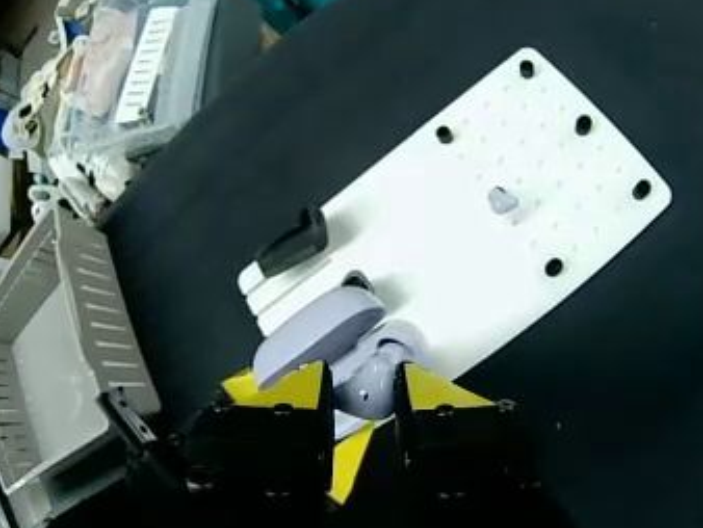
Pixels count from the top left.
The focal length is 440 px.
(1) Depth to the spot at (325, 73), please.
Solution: 14.2 inches
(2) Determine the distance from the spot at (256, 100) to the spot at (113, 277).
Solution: 9.7 inches
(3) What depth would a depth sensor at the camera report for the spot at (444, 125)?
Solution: 11.4 inches
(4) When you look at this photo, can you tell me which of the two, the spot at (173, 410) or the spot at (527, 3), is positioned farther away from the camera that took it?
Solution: The spot at (173, 410)
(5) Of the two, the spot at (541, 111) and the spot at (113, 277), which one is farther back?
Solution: The spot at (113, 277)
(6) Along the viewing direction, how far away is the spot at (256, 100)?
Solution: 15.3 inches
